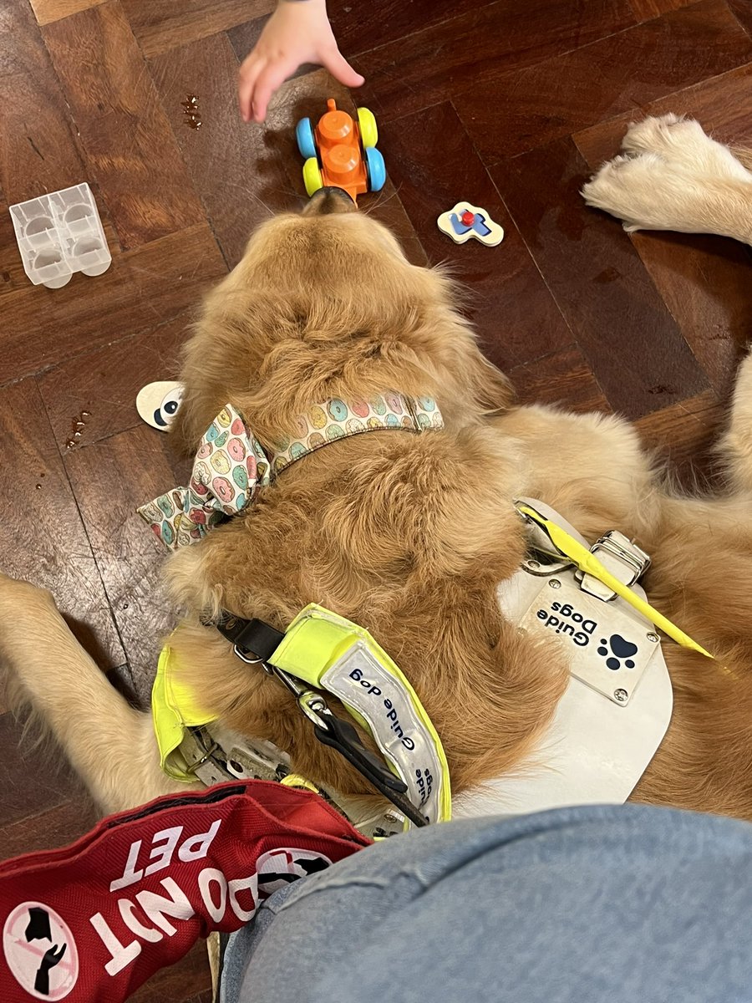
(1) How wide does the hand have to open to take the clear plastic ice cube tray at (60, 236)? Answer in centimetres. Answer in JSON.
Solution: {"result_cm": 9.1}
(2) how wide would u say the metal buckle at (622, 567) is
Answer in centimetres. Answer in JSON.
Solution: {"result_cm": 4.2}
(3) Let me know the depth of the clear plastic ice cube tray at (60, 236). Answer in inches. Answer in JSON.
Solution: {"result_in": 41.2}
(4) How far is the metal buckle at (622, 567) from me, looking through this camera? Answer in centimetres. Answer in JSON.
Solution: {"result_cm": 74.5}
